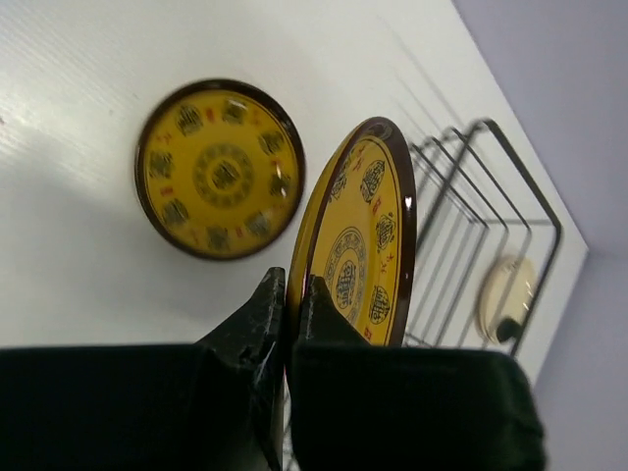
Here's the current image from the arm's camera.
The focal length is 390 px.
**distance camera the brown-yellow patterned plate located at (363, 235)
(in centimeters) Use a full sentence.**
Along the camera's viewing axis, the brown-yellow patterned plate located at (363, 235) is 20.9 cm out.

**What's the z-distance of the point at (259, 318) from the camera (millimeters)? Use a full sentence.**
The z-distance from the camera to the point at (259, 318) is 97 mm.

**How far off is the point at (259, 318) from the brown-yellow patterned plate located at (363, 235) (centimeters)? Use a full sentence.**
The straight-line distance between the brown-yellow patterned plate located at (363, 235) and the point at (259, 318) is 12.1 cm.

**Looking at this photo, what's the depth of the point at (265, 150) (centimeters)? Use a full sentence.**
The camera is separated from the point at (265, 150) by 34.4 cm.

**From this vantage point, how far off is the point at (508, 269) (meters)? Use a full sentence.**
From the viewpoint of this photo, the point at (508, 269) is 0.627 m away.

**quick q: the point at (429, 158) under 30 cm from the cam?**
nope

